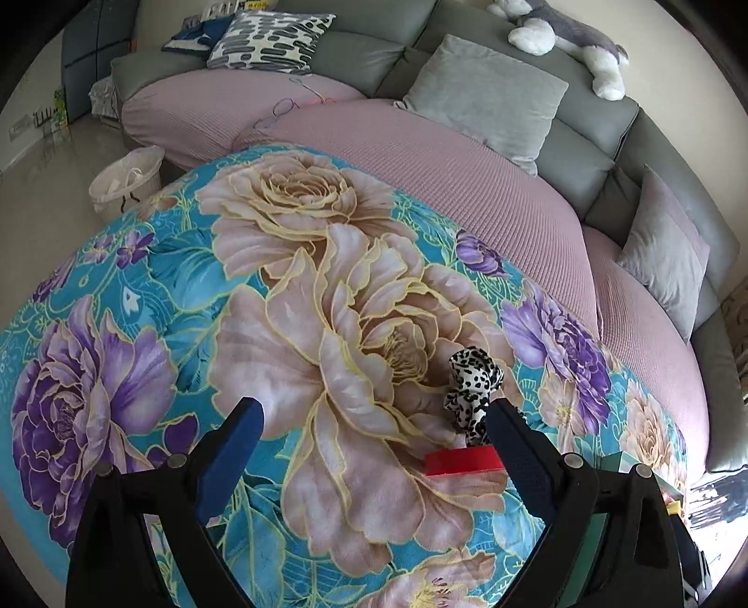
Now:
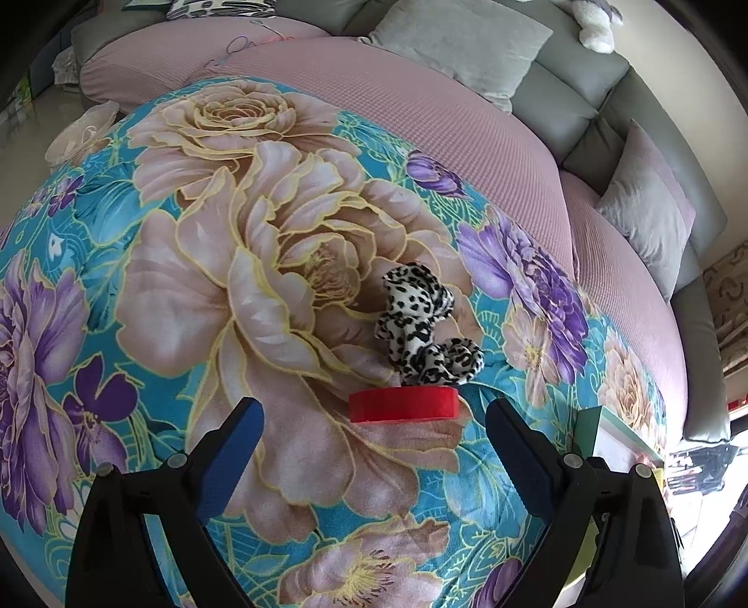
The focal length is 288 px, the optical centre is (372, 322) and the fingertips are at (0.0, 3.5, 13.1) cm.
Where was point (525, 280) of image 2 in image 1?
[557, 348]
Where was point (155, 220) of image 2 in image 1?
[244, 296]
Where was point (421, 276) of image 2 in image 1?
[480, 357]
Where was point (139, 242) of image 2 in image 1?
[228, 314]
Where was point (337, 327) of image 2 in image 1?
[412, 399]
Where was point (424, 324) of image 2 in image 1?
[486, 399]
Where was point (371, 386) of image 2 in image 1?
[440, 446]
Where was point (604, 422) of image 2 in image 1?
[624, 464]
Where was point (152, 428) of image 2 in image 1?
[249, 482]
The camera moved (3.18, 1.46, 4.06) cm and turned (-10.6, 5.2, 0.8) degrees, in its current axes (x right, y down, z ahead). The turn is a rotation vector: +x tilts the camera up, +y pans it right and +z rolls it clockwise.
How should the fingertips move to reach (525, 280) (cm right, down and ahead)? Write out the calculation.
Match in image 1: (557, 348)
Lens distortion: too large to triangulate
Depth ≈ 25.7 cm
Right of the camera ≈ 15.3 cm
Down from the camera ≈ -4.1 cm
From the fingertips = (right, down, depth) - fingertips = (15.3, -4.1, 25.7) - (0.0, 3.5, 13.1) = (15.3, -7.6, 12.6) cm
Is that point where the fingertips would close? no
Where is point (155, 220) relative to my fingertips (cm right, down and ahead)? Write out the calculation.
Match in image 1: (244, 296)
Lens distortion: too large to triangulate
Depth ≈ 14.6 cm
Right of the camera ≈ -14.9 cm
Down from the camera ≈ -6.9 cm
From the fingertips = (right, down, depth) - fingertips = (-14.9, -6.9, 14.6) - (0.0, 3.5, 13.1) = (-14.9, -10.4, 1.5) cm
Is that point where the fingertips would close? no
